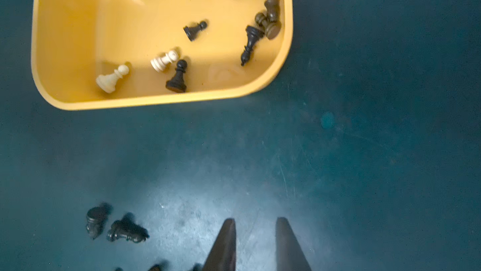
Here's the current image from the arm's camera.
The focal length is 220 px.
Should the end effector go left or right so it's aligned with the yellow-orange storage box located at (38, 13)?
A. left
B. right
A
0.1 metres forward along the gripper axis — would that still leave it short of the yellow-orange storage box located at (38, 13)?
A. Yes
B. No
A
